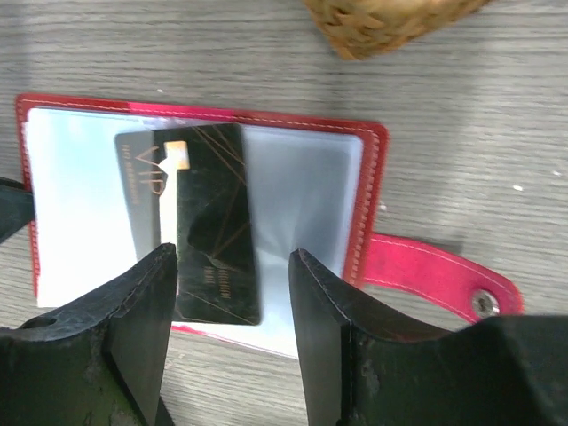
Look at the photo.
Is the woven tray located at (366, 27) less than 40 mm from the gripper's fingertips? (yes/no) no
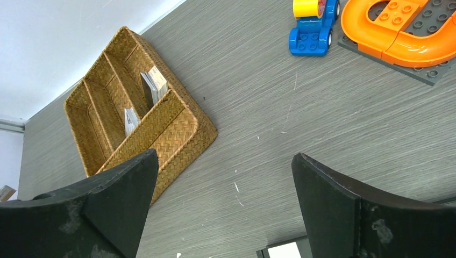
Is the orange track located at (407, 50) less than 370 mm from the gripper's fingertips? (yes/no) yes
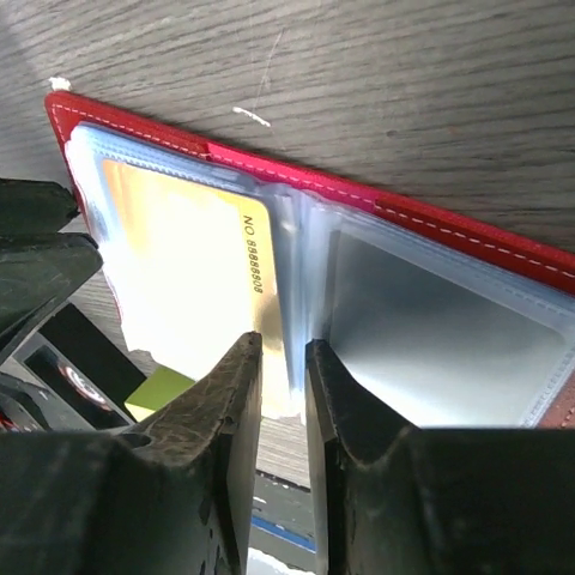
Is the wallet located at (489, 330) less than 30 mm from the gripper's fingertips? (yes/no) no
